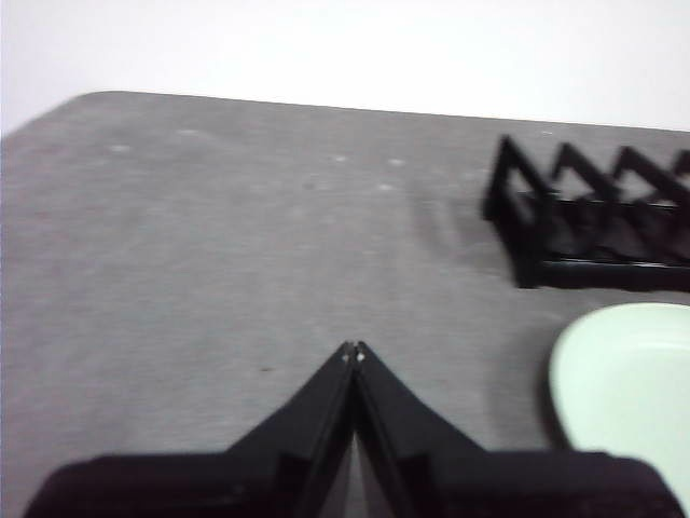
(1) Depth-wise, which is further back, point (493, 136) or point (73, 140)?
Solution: Point (493, 136)
